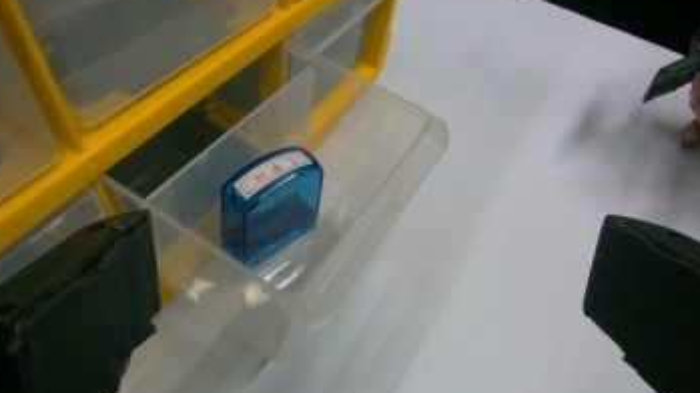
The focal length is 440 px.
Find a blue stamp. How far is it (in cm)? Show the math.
Location: (271, 205)
Edges: (221, 237), (322, 167)
Size in pixels = √((322 - 221)² + (237 - 167)²) = 123 px
True size ≈ 5.8 cm
Distance from the camera = focal length × true size / size in pixels = 440 × 5.8 / 123 = 20.7 cm
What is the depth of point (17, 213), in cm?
13.2
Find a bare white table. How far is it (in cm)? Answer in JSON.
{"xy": [508, 303], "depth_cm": 27.0}
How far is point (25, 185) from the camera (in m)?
0.134
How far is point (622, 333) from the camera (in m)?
0.080
